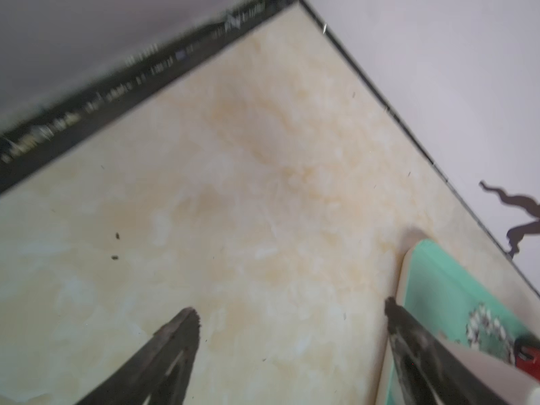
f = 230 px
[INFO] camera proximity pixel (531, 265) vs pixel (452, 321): pixel (452, 321)
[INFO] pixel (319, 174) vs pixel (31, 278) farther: pixel (319, 174)
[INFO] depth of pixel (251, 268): 20.2 centimetres
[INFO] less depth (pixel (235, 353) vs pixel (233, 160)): pixel (235, 353)
